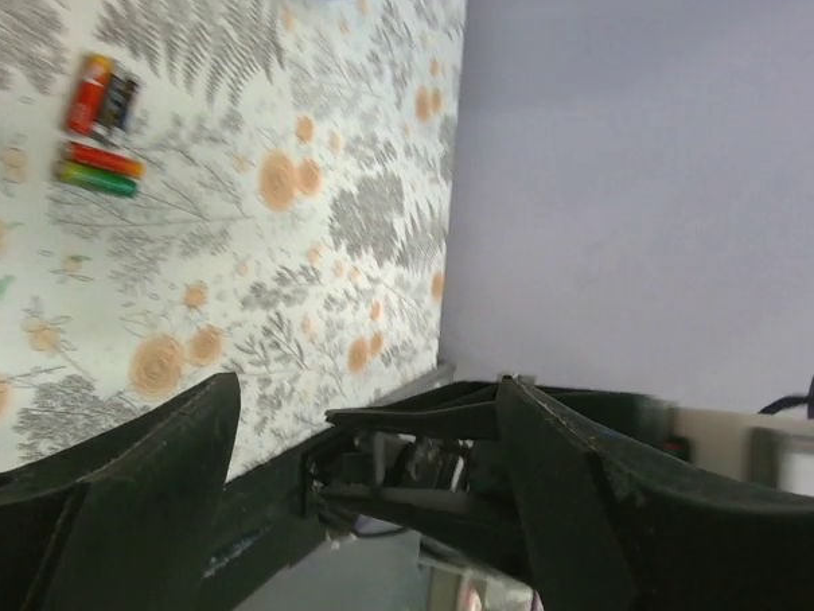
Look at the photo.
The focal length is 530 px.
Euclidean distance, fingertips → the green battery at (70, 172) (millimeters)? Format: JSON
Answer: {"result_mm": 215}
